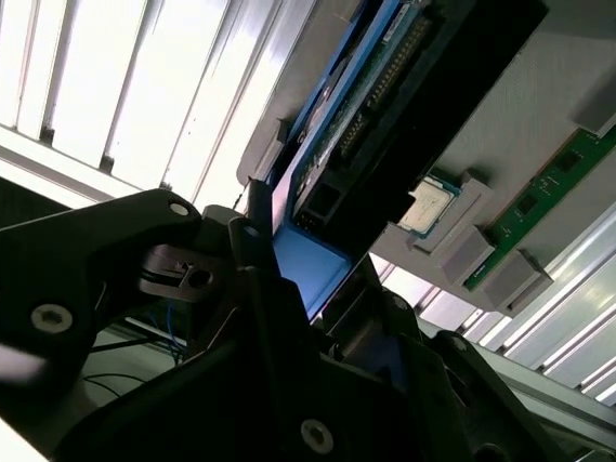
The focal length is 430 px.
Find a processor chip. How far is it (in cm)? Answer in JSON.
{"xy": [424, 203], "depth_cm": 24.8}
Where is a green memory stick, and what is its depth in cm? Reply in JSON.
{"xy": [547, 184], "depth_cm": 23.5}
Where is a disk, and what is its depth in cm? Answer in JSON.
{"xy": [350, 118], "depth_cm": 10.5}
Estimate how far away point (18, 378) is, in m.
0.06
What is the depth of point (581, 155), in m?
0.22
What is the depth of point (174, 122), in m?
0.26
